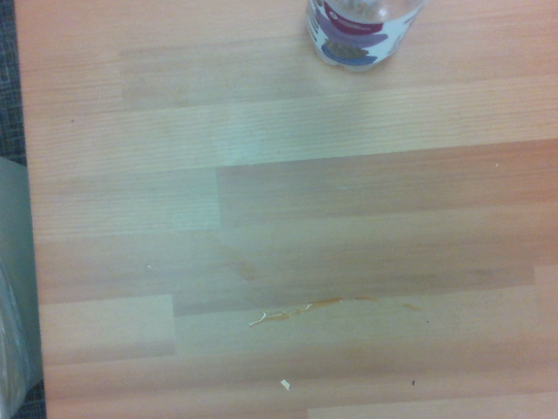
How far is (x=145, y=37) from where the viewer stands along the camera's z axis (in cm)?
42.6

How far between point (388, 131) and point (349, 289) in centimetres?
11.0

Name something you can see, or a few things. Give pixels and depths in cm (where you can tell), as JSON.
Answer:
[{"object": "bottle", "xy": [364, 20], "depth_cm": 33.0}, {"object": "white trash bin", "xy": [0, 221]}]

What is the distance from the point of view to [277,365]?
419mm

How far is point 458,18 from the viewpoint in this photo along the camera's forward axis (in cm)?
43.0

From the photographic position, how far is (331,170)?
0.425 meters

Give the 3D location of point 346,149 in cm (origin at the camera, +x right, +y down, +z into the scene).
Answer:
(4.6, -4.1, 42.6)

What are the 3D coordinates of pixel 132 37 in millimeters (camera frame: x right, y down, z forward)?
(-99, -116, 426)

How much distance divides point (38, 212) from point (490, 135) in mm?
309

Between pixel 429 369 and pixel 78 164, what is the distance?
0.897 feet

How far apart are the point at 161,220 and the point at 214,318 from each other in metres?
0.075

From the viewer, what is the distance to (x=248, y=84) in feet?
1.399

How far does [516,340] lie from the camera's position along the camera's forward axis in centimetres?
42.3

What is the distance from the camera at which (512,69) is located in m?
0.429

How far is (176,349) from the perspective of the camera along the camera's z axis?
0.419 meters
